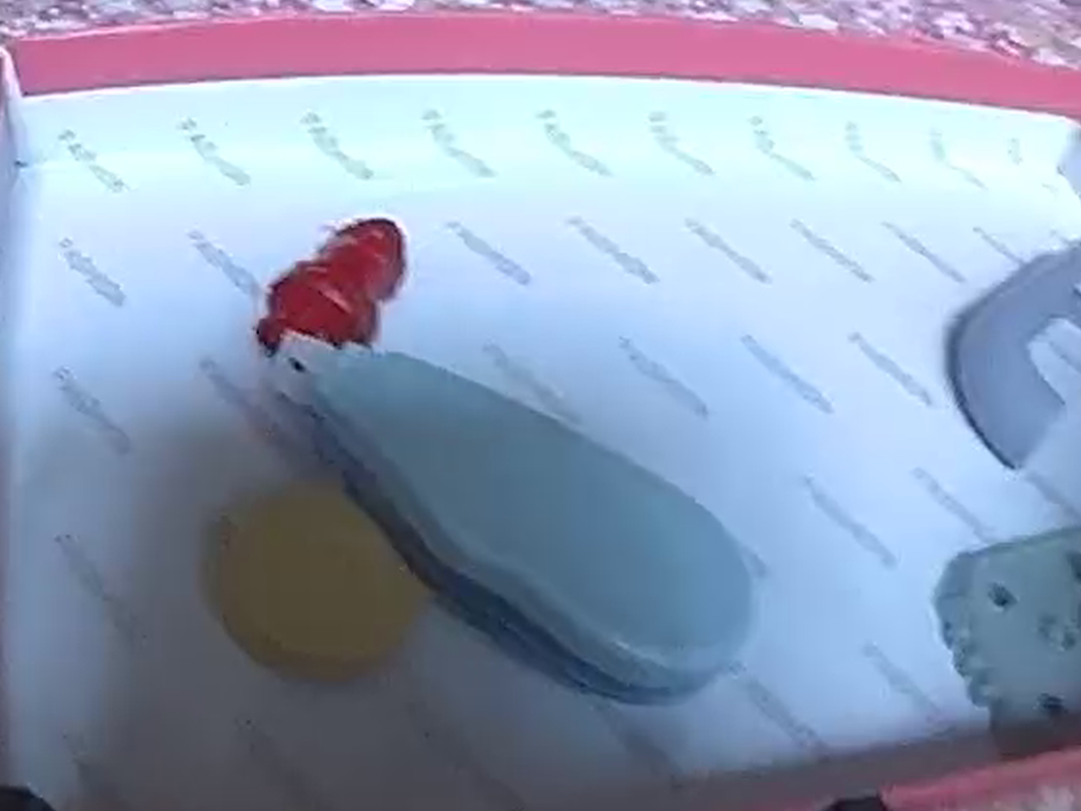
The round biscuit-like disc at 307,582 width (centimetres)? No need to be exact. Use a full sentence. In reality, the round biscuit-like disc at 307,582 is 3 cm wide.
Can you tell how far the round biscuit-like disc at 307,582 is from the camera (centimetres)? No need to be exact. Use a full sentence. The round biscuit-like disc at 307,582 appears at a camera distance of 18 cm.
